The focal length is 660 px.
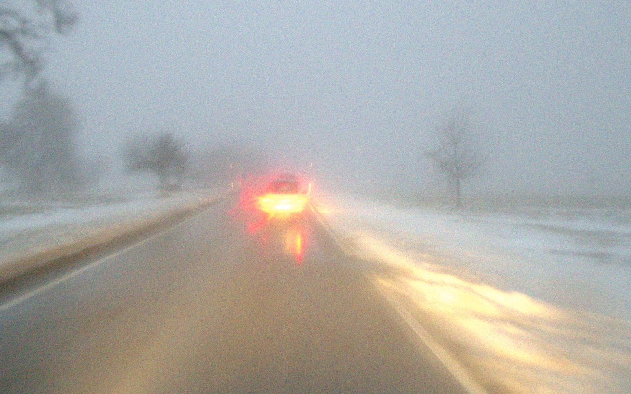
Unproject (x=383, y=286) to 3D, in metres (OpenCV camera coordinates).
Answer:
(0.97, 1.21, 9.42)

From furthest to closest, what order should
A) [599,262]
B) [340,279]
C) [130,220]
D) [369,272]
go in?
1. [130,220]
2. [599,262]
3. [369,272]
4. [340,279]

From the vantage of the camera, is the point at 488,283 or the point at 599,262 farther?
the point at 599,262

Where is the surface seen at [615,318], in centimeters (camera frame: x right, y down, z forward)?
(333, 129, 746)

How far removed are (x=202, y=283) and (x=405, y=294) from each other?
289cm

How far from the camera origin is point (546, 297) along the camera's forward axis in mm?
8185

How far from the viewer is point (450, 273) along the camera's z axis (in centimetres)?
978

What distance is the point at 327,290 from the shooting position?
893 centimetres

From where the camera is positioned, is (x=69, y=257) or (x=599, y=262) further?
(x=599, y=262)

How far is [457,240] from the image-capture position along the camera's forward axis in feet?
60.5

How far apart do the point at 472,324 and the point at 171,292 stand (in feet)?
13.0

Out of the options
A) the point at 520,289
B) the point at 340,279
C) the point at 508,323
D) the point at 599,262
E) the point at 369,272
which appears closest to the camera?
the point at 508,323

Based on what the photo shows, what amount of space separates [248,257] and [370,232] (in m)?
6.06

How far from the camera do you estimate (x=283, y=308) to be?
7.76 metres

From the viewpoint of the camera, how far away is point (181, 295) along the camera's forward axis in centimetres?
835

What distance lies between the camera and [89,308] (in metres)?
7.59

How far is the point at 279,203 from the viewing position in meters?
23.7

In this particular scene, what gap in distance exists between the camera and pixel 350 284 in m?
9.75

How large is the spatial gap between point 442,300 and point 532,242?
1257 cm

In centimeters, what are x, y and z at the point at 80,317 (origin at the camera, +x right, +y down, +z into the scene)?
(-250, 123, 699)

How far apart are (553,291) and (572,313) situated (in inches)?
65.1

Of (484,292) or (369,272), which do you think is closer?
(484,292)

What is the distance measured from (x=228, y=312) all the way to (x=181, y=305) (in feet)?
1.98
